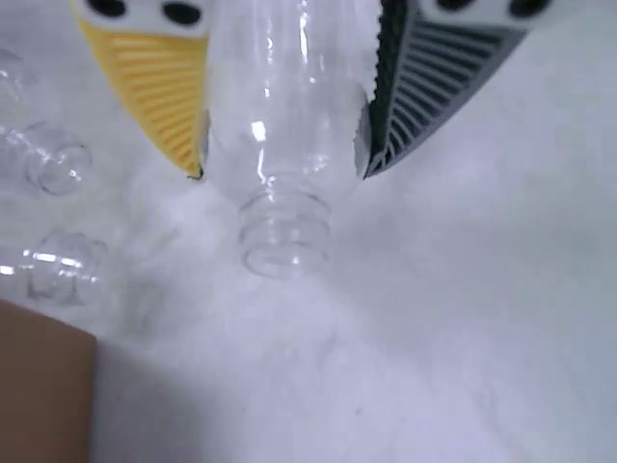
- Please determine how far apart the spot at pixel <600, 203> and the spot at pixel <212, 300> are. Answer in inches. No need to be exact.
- 5 inches
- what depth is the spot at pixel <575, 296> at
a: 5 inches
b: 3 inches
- a
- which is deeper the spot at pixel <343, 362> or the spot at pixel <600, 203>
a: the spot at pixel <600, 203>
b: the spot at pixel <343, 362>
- a
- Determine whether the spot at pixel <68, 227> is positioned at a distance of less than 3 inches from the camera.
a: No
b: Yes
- a
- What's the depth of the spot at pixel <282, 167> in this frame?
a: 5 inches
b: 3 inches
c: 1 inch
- a
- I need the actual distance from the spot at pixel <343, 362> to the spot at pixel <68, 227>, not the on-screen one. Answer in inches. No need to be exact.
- 4 inches
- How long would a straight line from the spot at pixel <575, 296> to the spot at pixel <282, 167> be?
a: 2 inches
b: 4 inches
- b
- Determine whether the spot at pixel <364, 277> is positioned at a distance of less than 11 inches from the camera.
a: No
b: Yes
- b
